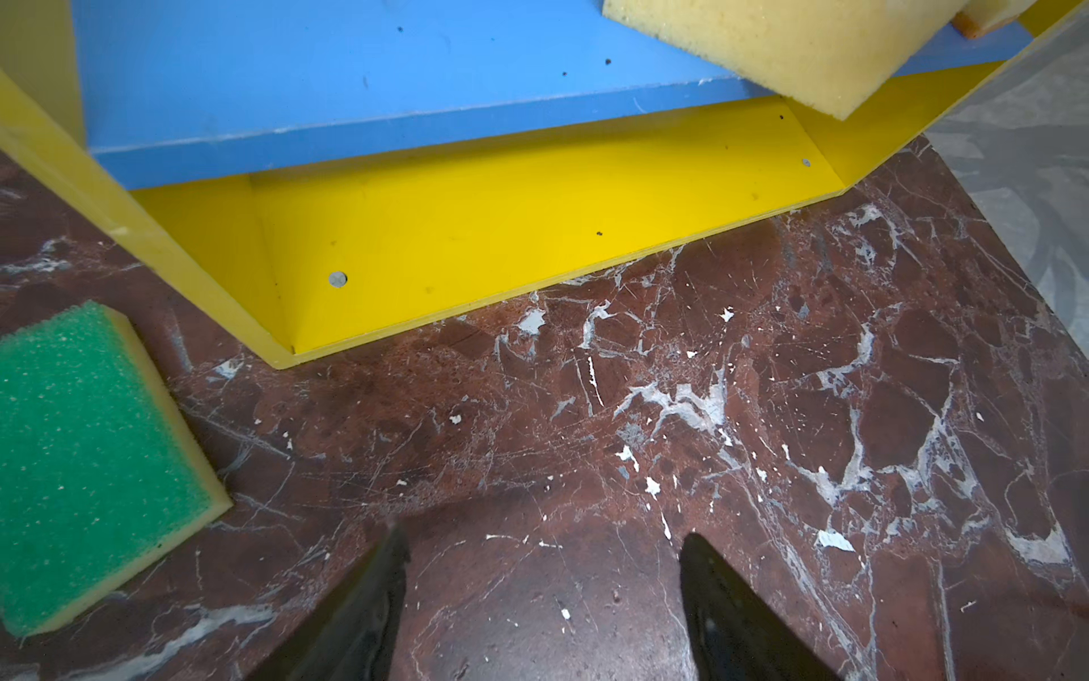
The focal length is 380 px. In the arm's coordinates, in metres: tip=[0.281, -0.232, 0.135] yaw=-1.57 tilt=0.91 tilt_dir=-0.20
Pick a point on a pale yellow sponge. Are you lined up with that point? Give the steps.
Pale yellow sponge: pixel (822, 50)
Going straight down, the gripper lands at: (482, 540)
Gap right in the picture ≈ 0.102 m
Gap up in the picture ≈ 0.161 m
Picture right, in the arm's axes = (cos(yaw), sin(yaw)) = (cos(-1.57), sin(-1.57)) = (0.001, -1.000)
Picture up, in the arm's axes = (-sin(yaw), cos(yaw)) = (1.000, 0.001)
Move = gap right × picture right + gap up × picture up = 0.102 × (0.001, -1.000) + 0.161 × (1.000, 0.001) = (0.161, -0.102) m
Target = tip + move = (0.281, -0.232) + (0.161, -0.102) = (0.442, -0.334) m
Length of the move = √(0.161² + (-0.102)²) = 0.191 m
Lined up (within 0.02 m)? 0.191 ≥ 0.02, so no
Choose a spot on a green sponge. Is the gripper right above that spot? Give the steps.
Green sponge: pixel (111, 488)
Going straight down, the gripper lands at: (482, 540)
Gap right in the picture ≈ -0.161 m
Gap up in the picture ≈ 0.022 m
Picture right, in the arm's axes = (cos(yaw), sin(yaw)) = (cos(-1.57), sin(-1.57)) = (0.001, -1.000)
Picture up, in the arm's axes = (-sin(yaw), cos(yaw)) = (1.000, 0.001)
Move = gap right × picture right + gap up × picture up = -0.161 × (0.001, -1.000) + 0.022 × (1.000, 0.001) = (0.022, 0.161) m
Target = tip + move = (0.281, -0.232) + (0.022, 0.161) = (0.303, -0.071) m
Length of the move = √(0.022² + 0.161²) = 0.162 m
Lined up (within 0.02 m)? 0.162 ≥ 0.02, so no
